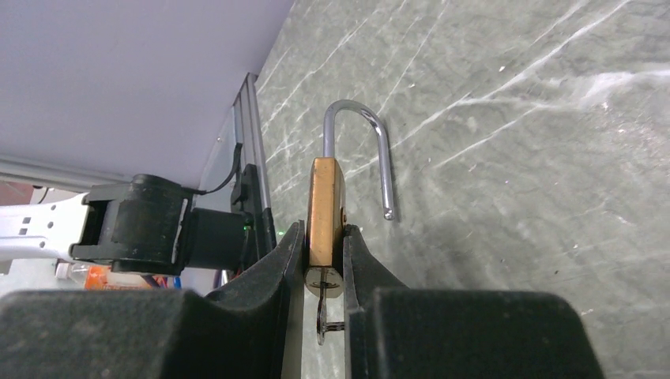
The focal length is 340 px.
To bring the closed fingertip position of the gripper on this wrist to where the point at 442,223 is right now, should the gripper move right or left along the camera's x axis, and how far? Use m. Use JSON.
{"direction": "right", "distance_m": 0.058}

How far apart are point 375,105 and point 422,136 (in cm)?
5.8

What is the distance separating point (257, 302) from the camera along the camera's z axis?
64mm

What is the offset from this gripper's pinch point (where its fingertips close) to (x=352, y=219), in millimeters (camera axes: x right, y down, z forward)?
(14, 3, 93)

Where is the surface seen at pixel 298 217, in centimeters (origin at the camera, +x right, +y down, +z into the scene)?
(-3.9, 2.7, 31.2)

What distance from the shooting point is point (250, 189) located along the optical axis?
15.75 inches

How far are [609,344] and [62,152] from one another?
735 millimetres

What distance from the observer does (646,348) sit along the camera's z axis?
4.08 inches

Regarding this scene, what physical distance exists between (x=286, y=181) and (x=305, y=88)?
10.1cm

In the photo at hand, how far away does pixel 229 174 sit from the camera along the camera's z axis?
47.4 centimetres

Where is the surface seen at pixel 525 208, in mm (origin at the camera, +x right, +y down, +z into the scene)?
(77, 9, 143)

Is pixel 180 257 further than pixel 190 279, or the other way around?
pixel 190 279

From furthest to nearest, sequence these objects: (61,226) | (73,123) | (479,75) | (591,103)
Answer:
(73,123), (61,226), (479,75), (591,103)

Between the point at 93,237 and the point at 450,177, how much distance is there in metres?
0.307

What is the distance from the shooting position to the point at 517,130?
0.502ft

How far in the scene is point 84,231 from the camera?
29.7 centimetres

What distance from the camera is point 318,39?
35.6 cm

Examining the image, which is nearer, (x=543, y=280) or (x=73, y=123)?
(x=543, y=280)

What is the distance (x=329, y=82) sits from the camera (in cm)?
31.5

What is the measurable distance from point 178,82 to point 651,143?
57.0 centimetres

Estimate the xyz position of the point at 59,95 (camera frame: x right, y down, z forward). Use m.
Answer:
(-0.416, -0.136, 0.501)

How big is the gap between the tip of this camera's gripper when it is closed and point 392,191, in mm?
76

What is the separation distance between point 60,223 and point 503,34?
37.7cm

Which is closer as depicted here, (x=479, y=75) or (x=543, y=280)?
(x=543, y=280)

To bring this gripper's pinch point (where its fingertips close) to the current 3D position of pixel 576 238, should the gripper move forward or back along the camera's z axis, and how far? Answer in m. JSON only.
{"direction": "back", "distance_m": 0.024}

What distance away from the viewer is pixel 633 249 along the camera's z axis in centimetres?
11.1

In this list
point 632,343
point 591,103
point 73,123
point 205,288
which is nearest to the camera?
point 632,343
